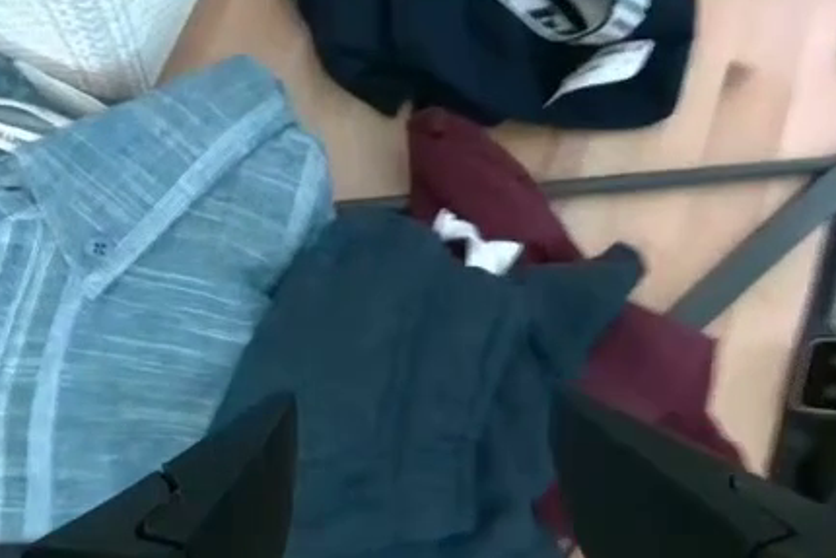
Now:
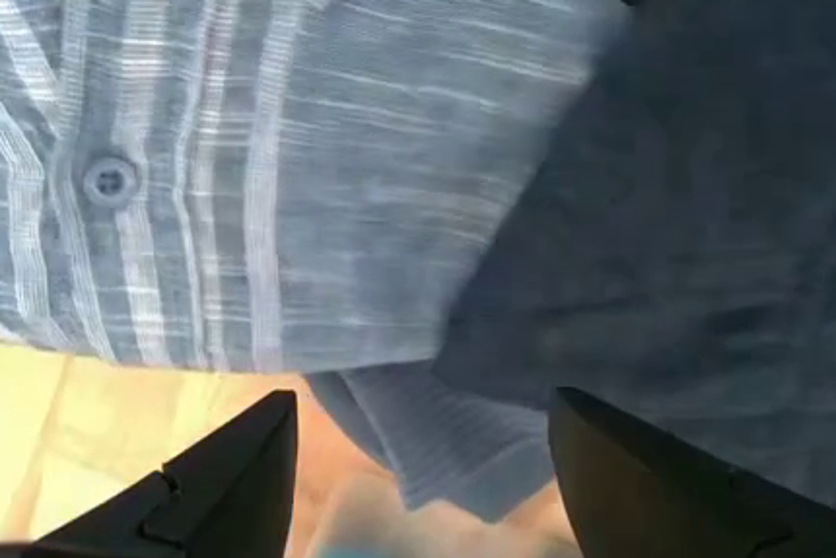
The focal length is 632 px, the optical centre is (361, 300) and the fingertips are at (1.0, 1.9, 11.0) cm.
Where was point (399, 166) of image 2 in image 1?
[143, 393]
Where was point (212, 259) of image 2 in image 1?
[0, 463]
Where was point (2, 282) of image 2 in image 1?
out of view
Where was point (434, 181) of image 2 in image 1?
[166, 403]
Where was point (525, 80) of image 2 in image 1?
[216, 340]
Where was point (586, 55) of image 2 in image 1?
[250, 327]
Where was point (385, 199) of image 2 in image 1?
[134, 416]
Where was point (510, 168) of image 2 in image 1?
[210, 393]
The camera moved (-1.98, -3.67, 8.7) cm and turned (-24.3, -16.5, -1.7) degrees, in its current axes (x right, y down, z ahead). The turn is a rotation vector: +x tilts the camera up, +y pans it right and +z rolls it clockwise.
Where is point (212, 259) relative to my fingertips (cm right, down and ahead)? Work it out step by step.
Same point in image 1: (0, 463)
Lens distortion: small
Corrected for the turn = (0, 463) rotated by (24.3, 16.5, 1.7) degrees = (217, 179)
Disparity in y = 179 − 259 = -80 px
Pixels from centre = 179 − 300 = -121 px
Depth = (focal length × move down − pixels from centre × move ahead) / disparity = (632 × (-3.67) − (-121) × 8.7) / (-80) = (-2319.44 − (-1052.7)) / (-80) = -1266.74 / (-80) = 15.8 cm
Right of the camera = (x − centre x) × depth / focal length = (212 − 361) × 15.8 / 632 = -3.7 cm
Down from the camera = (y − centre y) × depth / focal length = (259 − 300) × 15.8 / 632 = -1.0 cm
From the fingertips = (right, down, depth) − fingertips = (-3.7, -1.0, 15.8) − (1.0, 1.9, 11.0) = (-4.7, -2.9, 4.8) cm
Is that point where the fingertips would close? no
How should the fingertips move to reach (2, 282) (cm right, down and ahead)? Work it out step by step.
Same point in image 1: out of view, so can't triangulate
Depth ≈ 16.7 cm
Right of the camera = (x − centre x) × depth / focal length = (2 − 361) × 16.7 / 632 = -9.5 cm
Down from the camera = (y − centre y) × depth / focal length = (282 − 300) × 16.7 / 632 = -0.5 cm
From the fingertips = (right, down, depth) − fingertips = (-9.5, -0.5, 16.7) − (1.0, 1.9, 11.0) = (-10.5, -2.4, 5.7) cm
Is that point where the fingertips would close? no
